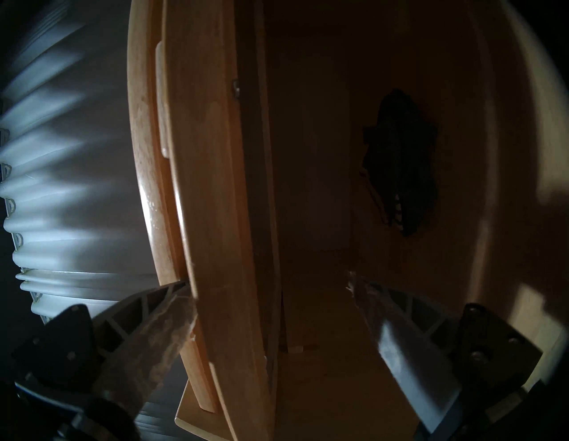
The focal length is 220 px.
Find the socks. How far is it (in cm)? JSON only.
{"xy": [400, 160], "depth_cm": 17.8}
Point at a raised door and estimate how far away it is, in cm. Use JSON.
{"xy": [213, 184], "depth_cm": 6.8}
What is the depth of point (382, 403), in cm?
13.2
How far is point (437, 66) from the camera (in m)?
0.149
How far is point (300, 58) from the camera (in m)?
0.326
